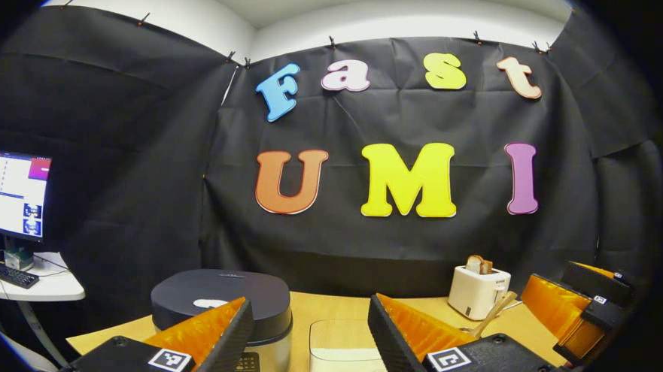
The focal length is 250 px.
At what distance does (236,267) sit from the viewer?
924mm

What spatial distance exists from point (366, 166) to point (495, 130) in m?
0.515

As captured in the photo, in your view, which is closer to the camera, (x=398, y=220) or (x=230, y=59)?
(x=398, y=220)

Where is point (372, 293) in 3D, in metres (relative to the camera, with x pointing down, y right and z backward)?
(0.437, 0.156, -0.774)

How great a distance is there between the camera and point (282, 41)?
153.5 centimetres

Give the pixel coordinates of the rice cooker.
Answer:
(263, 304)

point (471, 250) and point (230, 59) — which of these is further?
point (230, 59)

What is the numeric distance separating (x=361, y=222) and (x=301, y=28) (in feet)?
5.752

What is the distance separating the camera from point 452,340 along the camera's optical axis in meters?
0.077

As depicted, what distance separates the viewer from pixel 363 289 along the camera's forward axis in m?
0.781

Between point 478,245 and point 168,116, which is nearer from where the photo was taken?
point 478,245

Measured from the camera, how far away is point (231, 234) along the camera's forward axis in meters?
0.939

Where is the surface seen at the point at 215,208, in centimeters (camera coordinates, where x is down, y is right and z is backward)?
(11.2, -52.4, -98.7)

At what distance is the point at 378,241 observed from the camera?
786 mm

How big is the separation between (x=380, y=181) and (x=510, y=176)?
1.551 feet

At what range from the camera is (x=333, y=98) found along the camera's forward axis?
96.4 cm

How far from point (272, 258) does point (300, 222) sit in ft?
0.664

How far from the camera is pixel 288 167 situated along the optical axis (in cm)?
97.0
